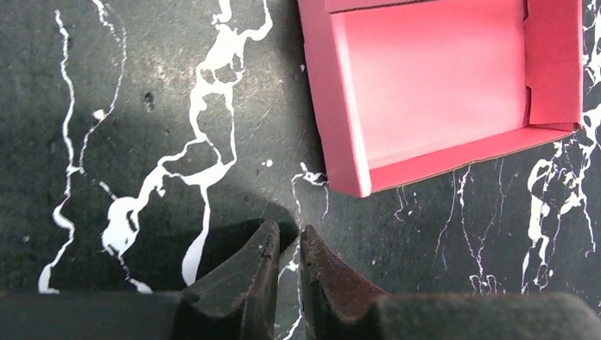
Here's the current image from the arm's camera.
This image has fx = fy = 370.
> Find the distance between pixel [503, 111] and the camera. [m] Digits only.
0.193
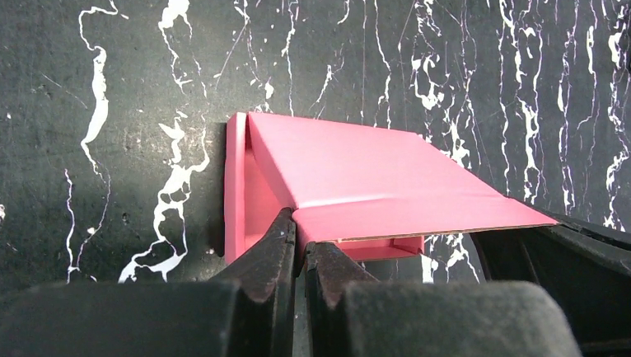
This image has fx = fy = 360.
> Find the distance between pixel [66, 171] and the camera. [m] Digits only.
0.168
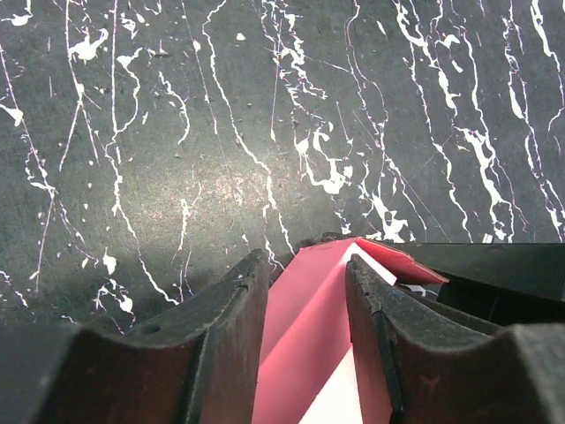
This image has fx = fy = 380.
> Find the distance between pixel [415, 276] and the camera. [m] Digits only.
0.173
